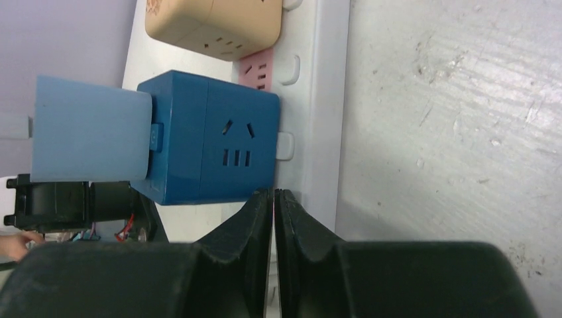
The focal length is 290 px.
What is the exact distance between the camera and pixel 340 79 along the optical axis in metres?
0.154

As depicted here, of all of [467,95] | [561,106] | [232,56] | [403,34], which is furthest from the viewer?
[232,56]

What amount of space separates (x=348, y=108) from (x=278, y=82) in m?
0.042

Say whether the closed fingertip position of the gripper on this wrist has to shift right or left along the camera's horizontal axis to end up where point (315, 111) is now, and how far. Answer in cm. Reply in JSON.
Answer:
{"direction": "right", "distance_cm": 2.1}

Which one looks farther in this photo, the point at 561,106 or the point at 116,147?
the point at 116,147

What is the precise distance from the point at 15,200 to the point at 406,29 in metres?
0.465

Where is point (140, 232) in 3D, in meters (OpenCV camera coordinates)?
(-0.212, 0.114, 0.439)

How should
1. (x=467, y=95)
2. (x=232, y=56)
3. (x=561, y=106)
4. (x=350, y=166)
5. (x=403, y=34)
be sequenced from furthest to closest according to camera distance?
(x=232, y=56) > (x=350, y=166) > (x=403, y=34) > (x=467, y=95) > (x=561, y=106)

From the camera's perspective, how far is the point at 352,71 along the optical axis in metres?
0.163

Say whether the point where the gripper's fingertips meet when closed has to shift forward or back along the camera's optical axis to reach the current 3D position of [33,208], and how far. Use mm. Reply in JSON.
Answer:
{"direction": "forward", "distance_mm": 213}

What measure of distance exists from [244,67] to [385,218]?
126 mm

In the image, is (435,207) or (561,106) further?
(435,207)

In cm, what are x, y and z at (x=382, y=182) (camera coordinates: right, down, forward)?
(5.3, 1.2, 14.6)

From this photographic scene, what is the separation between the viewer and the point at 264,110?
0.487 feet

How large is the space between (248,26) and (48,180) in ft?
0.368

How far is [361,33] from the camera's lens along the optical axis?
6.24 inches

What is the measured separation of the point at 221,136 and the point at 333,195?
2.72 inches

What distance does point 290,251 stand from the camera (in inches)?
3.27

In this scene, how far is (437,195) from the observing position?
0.411ft

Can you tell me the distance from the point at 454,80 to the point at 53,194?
18.08 inches

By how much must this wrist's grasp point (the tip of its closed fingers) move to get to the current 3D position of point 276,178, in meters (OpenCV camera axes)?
(0.001, -0.007, 0.009)

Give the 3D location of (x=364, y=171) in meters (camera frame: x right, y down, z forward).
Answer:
(0.046, 0.007, 0.154)

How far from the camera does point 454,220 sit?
0.120 metres

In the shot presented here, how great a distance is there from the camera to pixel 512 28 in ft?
0.352

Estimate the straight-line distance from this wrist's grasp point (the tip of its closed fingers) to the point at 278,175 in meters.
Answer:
0.012

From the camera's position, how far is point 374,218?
14.8cm

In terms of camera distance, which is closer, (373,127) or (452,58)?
(452,58)
